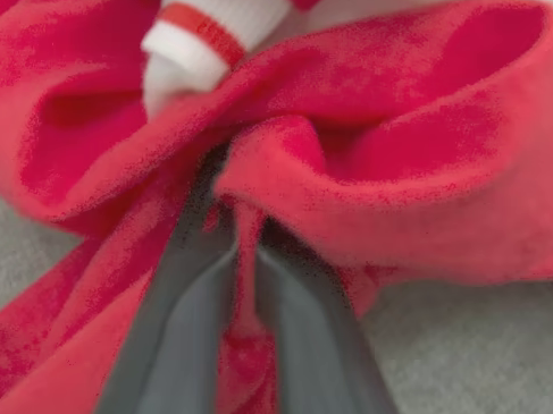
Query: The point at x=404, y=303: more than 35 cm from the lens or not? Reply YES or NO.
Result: NO
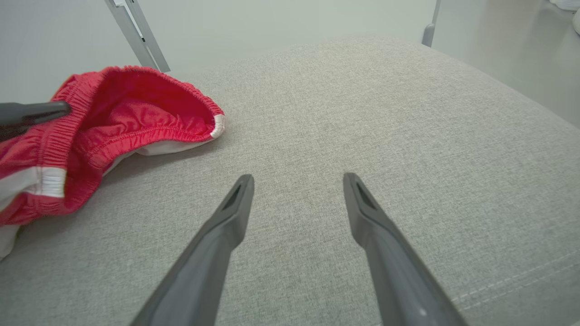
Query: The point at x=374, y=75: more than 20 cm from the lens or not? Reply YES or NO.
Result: YES
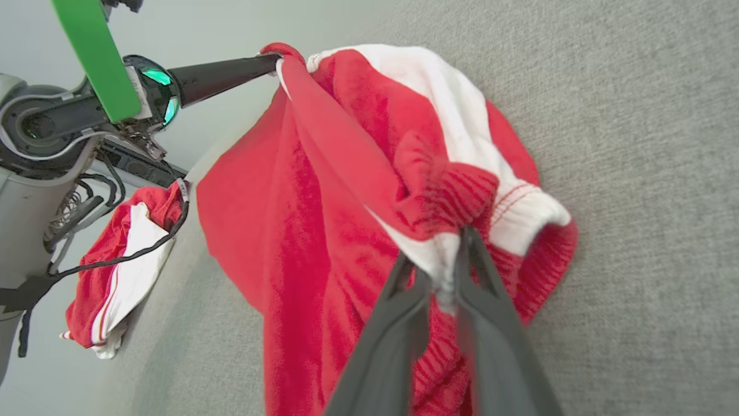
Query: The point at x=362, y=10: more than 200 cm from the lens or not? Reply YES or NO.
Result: NO
